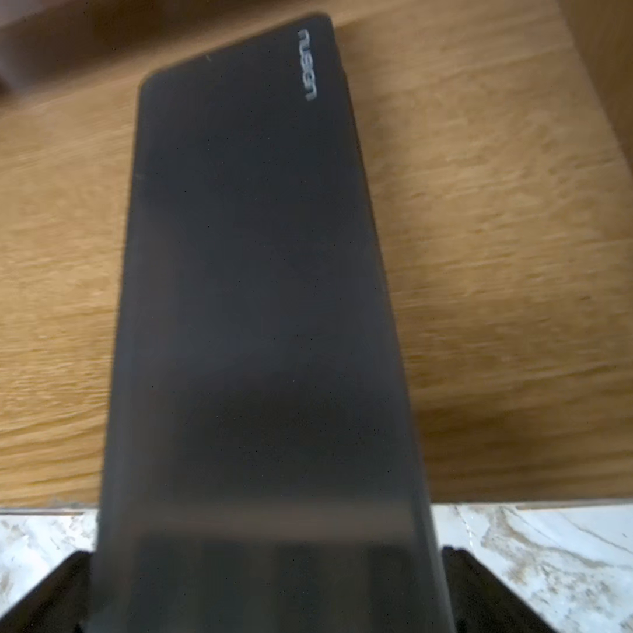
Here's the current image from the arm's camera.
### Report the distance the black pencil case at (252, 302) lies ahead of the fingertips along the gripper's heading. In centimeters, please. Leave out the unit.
2.6

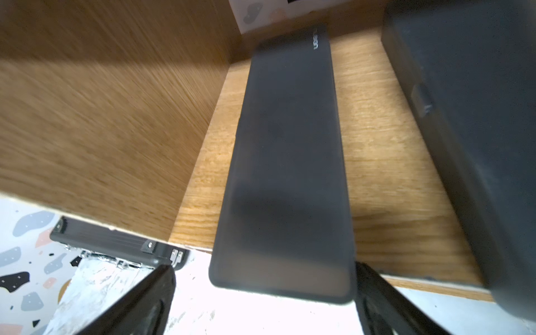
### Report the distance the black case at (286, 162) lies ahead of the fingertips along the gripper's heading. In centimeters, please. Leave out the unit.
4.5

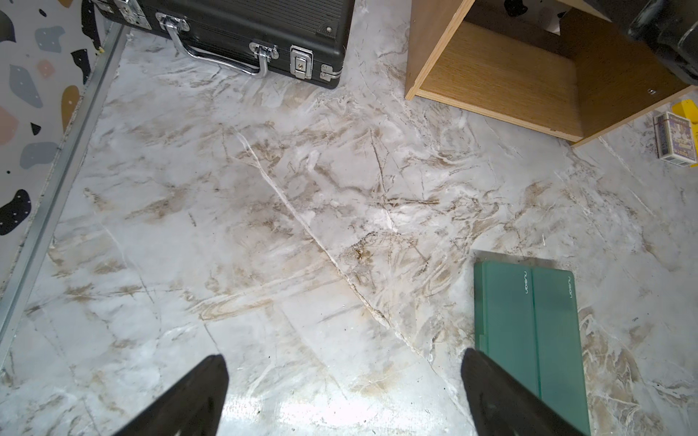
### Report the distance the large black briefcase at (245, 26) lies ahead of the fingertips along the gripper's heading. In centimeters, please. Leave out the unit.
27.5

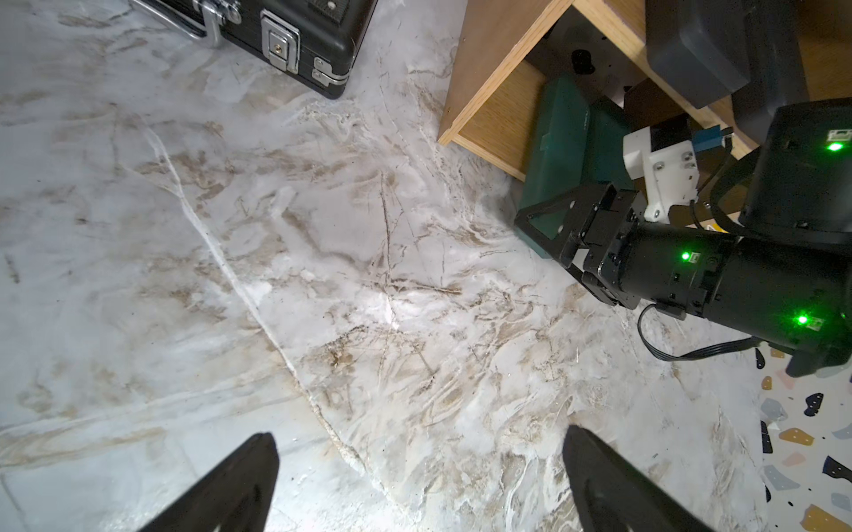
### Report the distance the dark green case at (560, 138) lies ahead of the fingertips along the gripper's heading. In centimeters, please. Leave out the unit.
30.0

